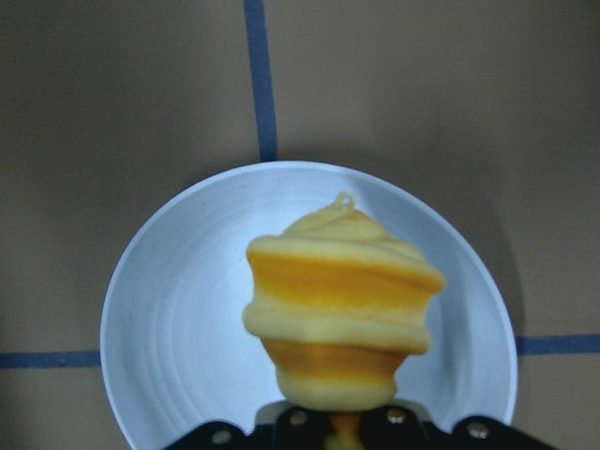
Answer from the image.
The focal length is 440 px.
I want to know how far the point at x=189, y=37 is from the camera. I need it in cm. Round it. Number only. 22
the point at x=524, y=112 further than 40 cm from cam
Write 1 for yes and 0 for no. 0
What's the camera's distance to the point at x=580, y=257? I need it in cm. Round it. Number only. 21
